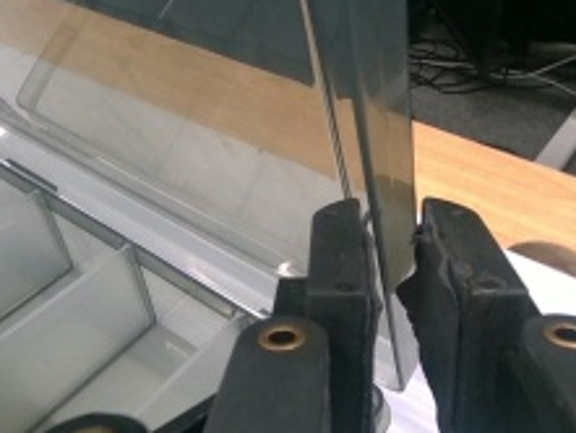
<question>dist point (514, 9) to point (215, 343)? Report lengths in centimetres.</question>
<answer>168.3</answer>
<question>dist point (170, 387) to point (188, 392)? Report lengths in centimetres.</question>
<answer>0.7</answer>
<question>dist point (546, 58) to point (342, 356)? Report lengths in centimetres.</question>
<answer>187.9</answer>
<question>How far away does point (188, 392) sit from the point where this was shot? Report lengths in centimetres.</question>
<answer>15.7</answer>
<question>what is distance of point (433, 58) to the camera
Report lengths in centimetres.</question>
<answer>176.5</answer>
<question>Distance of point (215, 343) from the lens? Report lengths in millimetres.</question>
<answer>159</answer>
